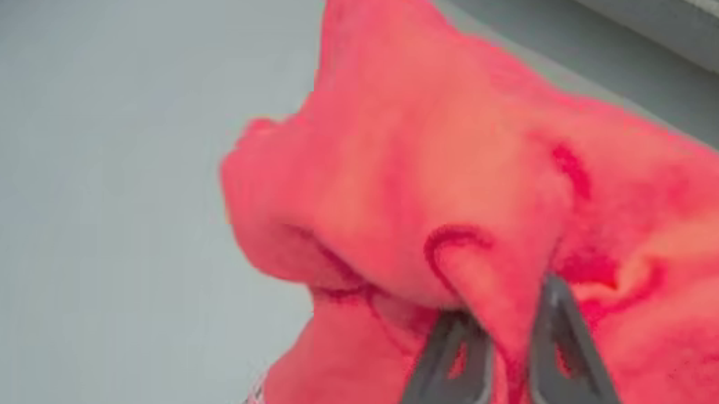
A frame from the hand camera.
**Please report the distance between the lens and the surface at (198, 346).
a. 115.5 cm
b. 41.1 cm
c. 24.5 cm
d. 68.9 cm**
b

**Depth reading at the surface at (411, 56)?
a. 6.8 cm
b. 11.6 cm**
b

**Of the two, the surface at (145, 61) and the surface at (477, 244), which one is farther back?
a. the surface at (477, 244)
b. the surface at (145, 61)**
b

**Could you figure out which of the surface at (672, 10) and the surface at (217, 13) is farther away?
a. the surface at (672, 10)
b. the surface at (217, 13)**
b

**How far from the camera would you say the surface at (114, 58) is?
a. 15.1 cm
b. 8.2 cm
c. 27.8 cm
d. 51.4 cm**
d

